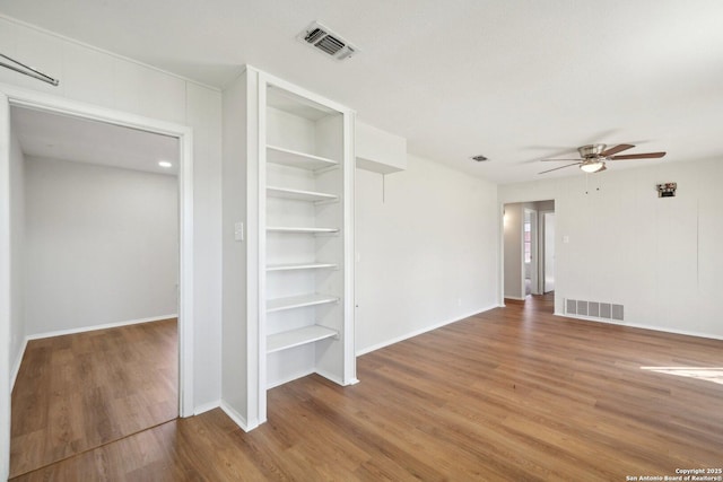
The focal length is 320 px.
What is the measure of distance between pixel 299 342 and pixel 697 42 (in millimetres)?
3418

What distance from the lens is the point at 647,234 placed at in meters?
5.01

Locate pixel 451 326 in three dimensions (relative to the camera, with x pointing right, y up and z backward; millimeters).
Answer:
(1428, -1365, -5031)

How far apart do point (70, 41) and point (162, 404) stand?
8.72ft

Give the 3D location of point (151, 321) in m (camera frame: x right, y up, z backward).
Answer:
(-3.35, -1.28, -5.06)

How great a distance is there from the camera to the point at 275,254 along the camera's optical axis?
2.94 m

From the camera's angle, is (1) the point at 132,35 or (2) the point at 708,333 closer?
(1) the point at 132,35

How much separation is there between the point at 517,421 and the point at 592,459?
491 millimetres

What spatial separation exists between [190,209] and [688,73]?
3.81 metres

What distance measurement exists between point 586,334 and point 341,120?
15.1 ft

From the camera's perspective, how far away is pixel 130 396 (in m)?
2.72

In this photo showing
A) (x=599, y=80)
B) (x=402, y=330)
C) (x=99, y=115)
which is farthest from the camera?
(x=402, y=330)

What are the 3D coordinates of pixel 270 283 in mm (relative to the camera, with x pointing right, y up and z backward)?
(-839, -396, -2920)

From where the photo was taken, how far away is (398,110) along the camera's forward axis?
118 inches

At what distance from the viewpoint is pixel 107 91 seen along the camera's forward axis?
2.09 metres

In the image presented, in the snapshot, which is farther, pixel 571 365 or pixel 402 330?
pixel 402 330

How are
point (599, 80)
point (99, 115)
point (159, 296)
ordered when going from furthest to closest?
point (159, 296) > point (599, 80) > point (99, 115)

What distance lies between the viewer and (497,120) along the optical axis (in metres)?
3.21

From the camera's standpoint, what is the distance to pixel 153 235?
510cm

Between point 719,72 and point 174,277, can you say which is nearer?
point 719,72

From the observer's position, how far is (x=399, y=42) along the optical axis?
1.97m

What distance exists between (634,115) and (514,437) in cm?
314

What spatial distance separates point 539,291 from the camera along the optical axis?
26.6 ft
